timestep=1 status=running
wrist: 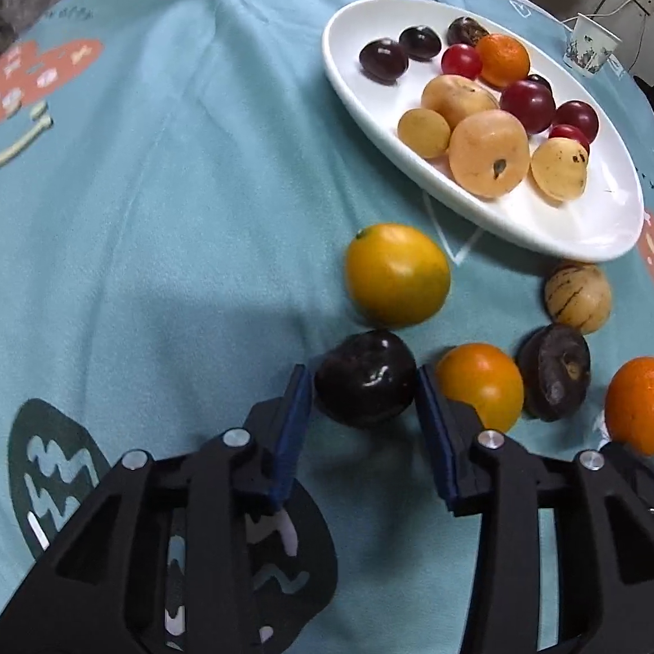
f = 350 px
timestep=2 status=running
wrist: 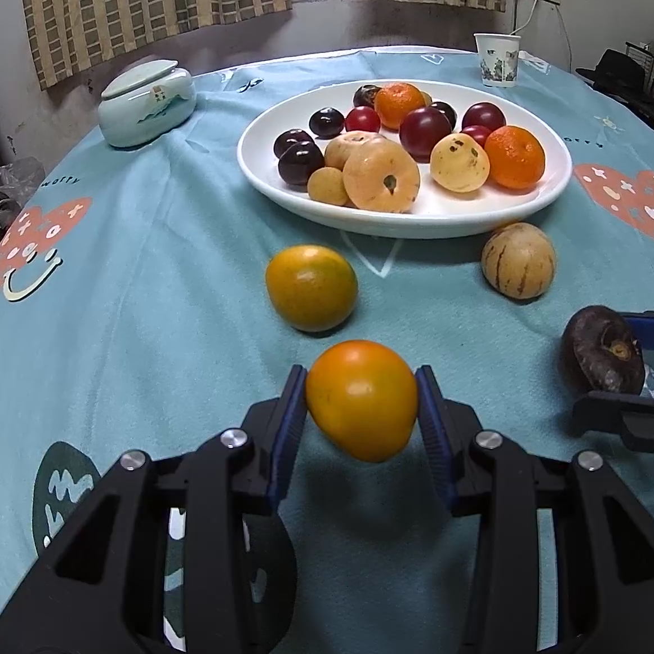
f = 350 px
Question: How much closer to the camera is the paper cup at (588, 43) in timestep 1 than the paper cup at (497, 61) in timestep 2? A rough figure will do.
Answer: 10 centimetres

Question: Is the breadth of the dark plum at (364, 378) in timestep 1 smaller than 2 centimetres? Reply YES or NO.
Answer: NO

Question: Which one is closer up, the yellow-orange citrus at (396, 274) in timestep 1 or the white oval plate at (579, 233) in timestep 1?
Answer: the yellow-orange citrus

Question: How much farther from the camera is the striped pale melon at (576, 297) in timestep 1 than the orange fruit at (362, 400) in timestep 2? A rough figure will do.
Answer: 5 centimetres

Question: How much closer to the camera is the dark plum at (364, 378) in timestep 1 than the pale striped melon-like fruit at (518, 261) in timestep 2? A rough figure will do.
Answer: 5 centimetres

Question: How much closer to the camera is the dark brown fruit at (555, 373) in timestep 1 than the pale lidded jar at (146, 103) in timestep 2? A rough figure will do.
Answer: 17 centimetres

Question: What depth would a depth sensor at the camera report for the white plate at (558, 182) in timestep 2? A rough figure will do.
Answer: 19 centimetres

